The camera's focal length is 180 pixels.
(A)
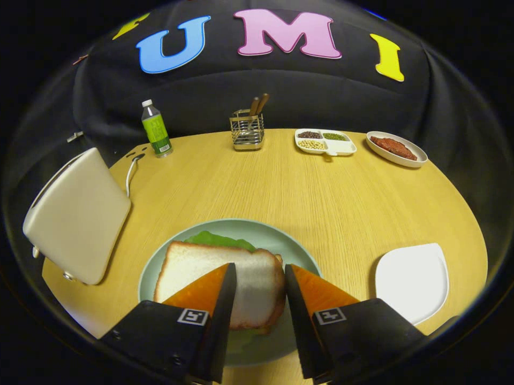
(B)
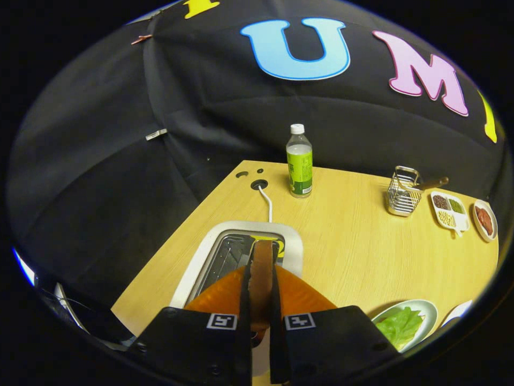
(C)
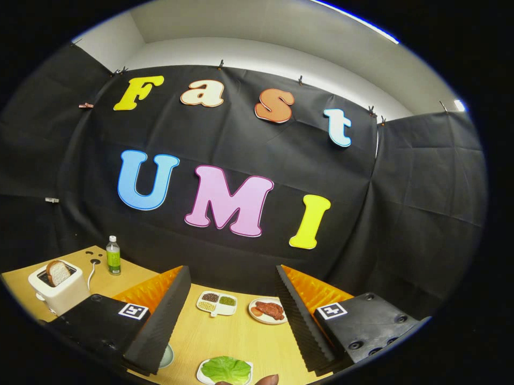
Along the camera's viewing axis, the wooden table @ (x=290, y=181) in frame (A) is 31.6cm out.
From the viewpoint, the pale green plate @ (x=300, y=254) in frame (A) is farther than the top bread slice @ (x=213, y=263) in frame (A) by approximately 3.3cm.
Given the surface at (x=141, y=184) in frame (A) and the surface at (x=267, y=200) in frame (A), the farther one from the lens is the surface at (x=141, y=184) in frame (A).
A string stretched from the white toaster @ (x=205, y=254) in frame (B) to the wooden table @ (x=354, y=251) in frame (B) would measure 27.7cm.
